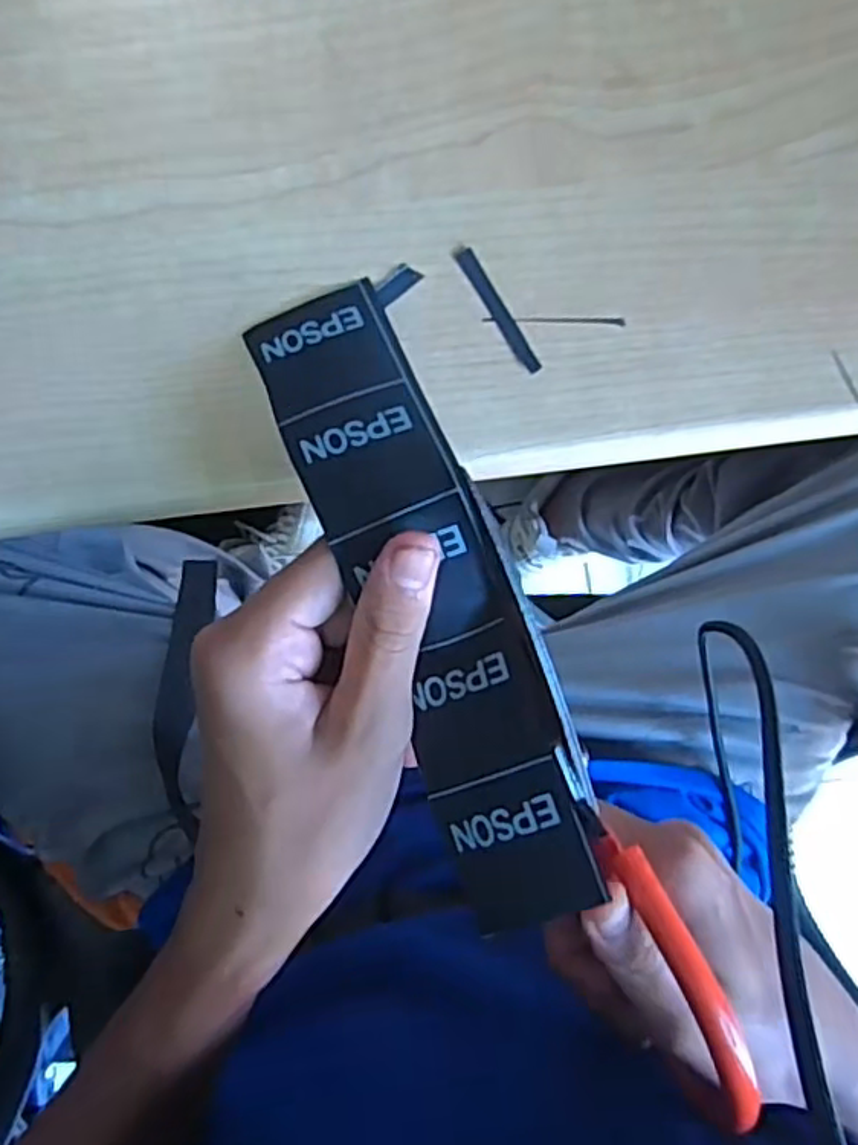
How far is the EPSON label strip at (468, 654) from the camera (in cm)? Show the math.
Edges: (315, 298), (563, 915)
Actual size ~ 18.8 cm
Size in the image = sqrt((563 - 315)**2 + (915 - 298)**2) = 665 px
Focal length ~ 860 px
Depth = focal length * actual size / size in the image = 860 * 18.8 / 665 = 24.3 cm
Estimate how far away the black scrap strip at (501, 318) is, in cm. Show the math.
Edges: (458, 247), (536, 373)
Actual size ~ 4.7 cm
Size in the image = sqrt((536 - 458)**2 + (373 - 247)**2) = 148 px
Depth = focal length * actual size / size in the image = 860 * 4.7 / 148 = 27.3 cm
